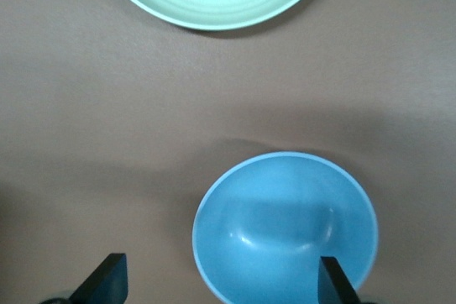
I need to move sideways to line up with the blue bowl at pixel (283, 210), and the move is 45 mm to the right.
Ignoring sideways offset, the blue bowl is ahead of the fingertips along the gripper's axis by 122 mm.
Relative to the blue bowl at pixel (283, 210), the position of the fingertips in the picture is lower.
